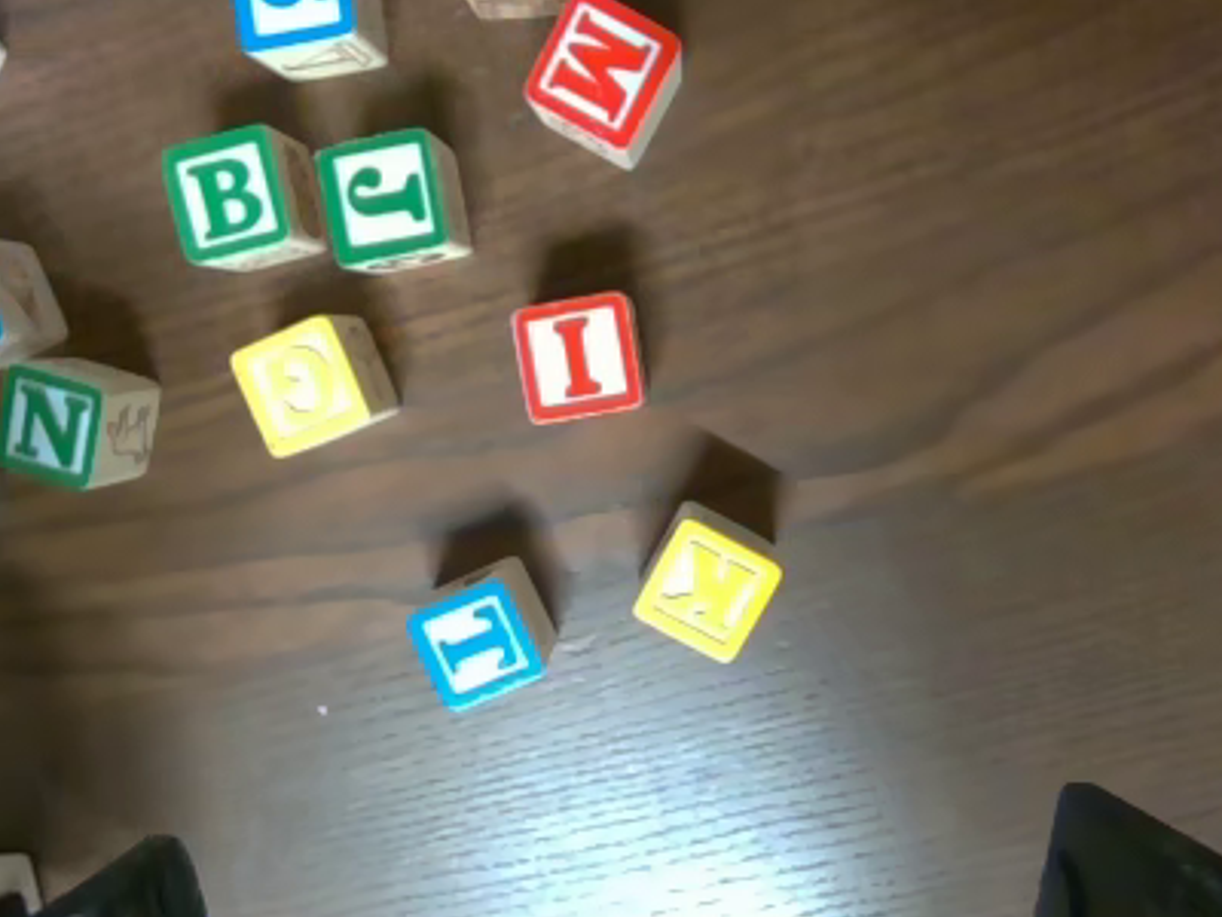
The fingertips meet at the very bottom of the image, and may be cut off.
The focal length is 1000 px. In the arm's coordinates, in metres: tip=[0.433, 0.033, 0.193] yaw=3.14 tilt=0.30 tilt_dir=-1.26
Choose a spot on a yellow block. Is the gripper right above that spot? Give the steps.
Yellow block: at (713, 579)
Going straight down, the gripper lands at: (658, 572)
Error right in the image ~ 0.014 m
Error up in the image ~ -0.002 m
Image right, in the arm's axes = (cos(yaw), sin(yaw)) = (cos(3.14), sin(3.14)) = (-1.000, 0.002)
Image up, in the arm's axes = (-sin(yaw), cos(yaw)) = (-0.002, -1.000)
Move = error right * image right + error up * image up = 0.014 * (-1.000, 0.002) + (-0.002) * (-0.002, -1.000) = (-0.014, 0.002) m
Goal = tip + move = (0.433, 0.033) + (-0.014, 0.002) = (0.419, 0.035) m
Distance to move = sqrt((-0.014)**2 + 0.002**2) = 0.014 m
Lined up (within 0.02 m)? 0.014 < 0.02, so yes
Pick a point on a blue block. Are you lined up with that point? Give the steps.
Blue block: at (475, 646)
Going straight down, the gripper lands at: (658, 572)
Error right in the image ~ -0.050 m
Error up in the image ~ -0.022 m
Image right, in the arm's axes = (cos(yaw), sin(yaw)) = (cos(3.14), sin(3.14)) = (-1.000, 0.002)
Image up, in the arm's axes = (-sin(yaw), cos(yaw)) = (-0.002, -1.000)
Move = error right * image right + error up * image up = -0.050 * (-1.000, 0.002) + (-0.022) * (-0.002, -1.000) = (0.050, 0.022) m
Goal = tip + move = (0.433, 0.033) + (0.050, 0.022) = (0.483, 0.055) m
Distance to move = sqrt(0.050**2 + 0.022**2) = 0.055 m
Lined up (within 0.02 m)? 0.055 >= 0.02, so no
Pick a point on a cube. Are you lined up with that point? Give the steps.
Cube: at (606, 81)
Going straight down, the gripper lands at: (658, 572)
Error right in the image ~ -0.014 m
Error up in the image ~ 0.123 m
Image right, in the arm's axes = (cos(yaw), sin(yaw)) = (cos(3.14), sin(3.14)) = (-1.000, 0.002)
Image up, in the arm's axes = (-sin(yaw), cos(yaw)) = (-0.002, -1.000)
Move = error right * image right + error up * image up = -0.014 * (-1.000, 0.002) + 0.123 * (-0.002, -1.000) = (0.014, -0.123) m
Goal = tip + move = (0.433, 0.033) + (0.014, -0.123) = (0.447, -0.090) m
Distance to move = sqrt(0.014**2 + (-0.123)**2) = 0.124 m
Lined up (within 0.02 m)? 0.124 >= 0.02, so no
